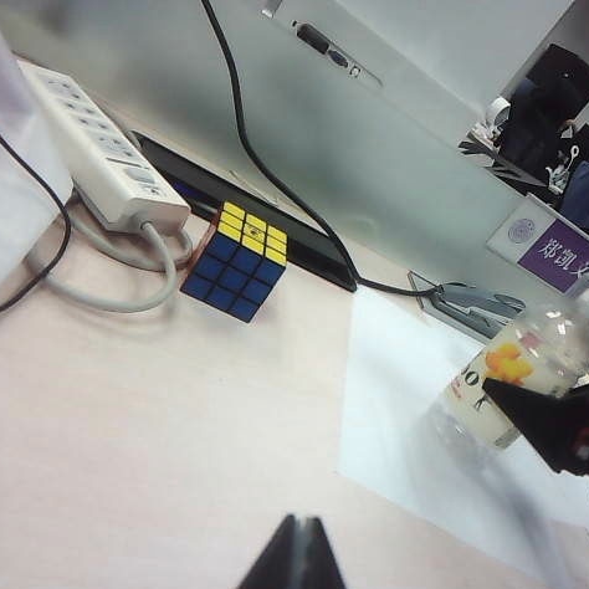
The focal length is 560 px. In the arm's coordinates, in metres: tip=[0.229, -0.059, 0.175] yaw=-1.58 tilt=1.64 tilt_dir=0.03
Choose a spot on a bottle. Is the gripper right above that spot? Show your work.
Bottle: at (543, 348)
Where the gripper would land: below the picture
Error right in the picture ≈ 0.203 m
Error up in the picture ≈ 0.316 m
Picture right, in the arm's axes = (cos(yaw), sin(yaw)) = (cos(-1.58), sin(-1.58)) = (-0.009, -1.000)
Picture up, in the arm's axes = (-sin(yaw), cos(yaw)) = (1.000, -0.009)
Move = error right × picture right + error up × picture up = 0.203 × (-0.009, -1.000) + 0.316 × (1.000, -0.009) = (0.314, -0.206) m
Target = tip + move = (0.229, -0.059) + (0.314, -0.206) = (0.543, -0.265) m
Length of the move = √(0.314² + (-0.206)²) = 0.376 m
Lined up (within 0.02 m)? 0.376 ≥ 0.02, so no
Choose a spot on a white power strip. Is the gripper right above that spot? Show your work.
White power strip: at (121, 187)
Where the gripper would land: below the picture
Error right in the picture ≈ -0.126 m
Error up in the picture ≈ 0.320 m
Picture right, in the arm's axes = (cos(yaw), sin(yaw)) = (cos(-1.58), sin(-1.58)) = (-0.009, -1.000)
Picture up, in the arm's axes = (-sin(yaw), cos(yaw)) = (1.000, -0.009)
Move = error right × picture right + error up × picture up = -0.126 × (-0.009, -1.000) + 0.320 × (1.000, -0.009) = (0.321, 0.123) m
Target = tip + move = (0.229, -0.059) + (0.321, 0.123) = (0.550, 0.064) m
Length of the move = √(0.321² + 0.123²) = 0.344 m
Lined up (within 0.02 m)? 0.344 ≥ 0.02, so no
